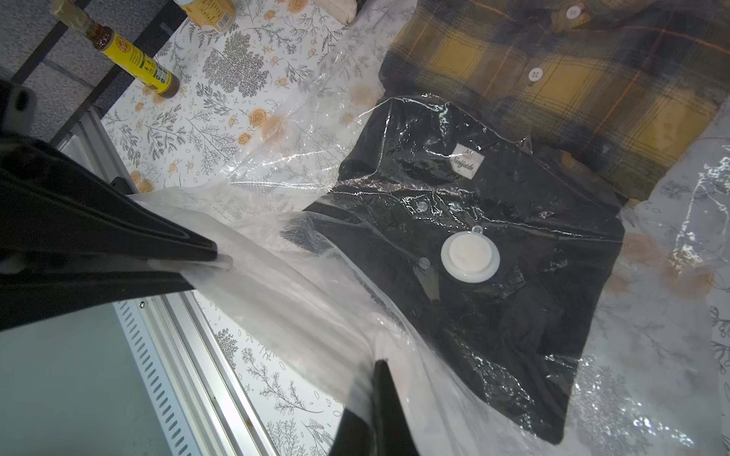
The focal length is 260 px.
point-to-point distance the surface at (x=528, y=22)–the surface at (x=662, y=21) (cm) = 10.7
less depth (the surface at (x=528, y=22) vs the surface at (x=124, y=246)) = surface at (x=124, y=246)
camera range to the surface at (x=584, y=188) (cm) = 24.6
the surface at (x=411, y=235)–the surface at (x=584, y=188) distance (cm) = 16.9
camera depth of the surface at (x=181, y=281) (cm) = 10.9
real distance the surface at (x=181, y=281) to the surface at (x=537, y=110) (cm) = 32.0
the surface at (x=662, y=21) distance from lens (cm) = 22.7
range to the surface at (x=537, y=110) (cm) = 25.7
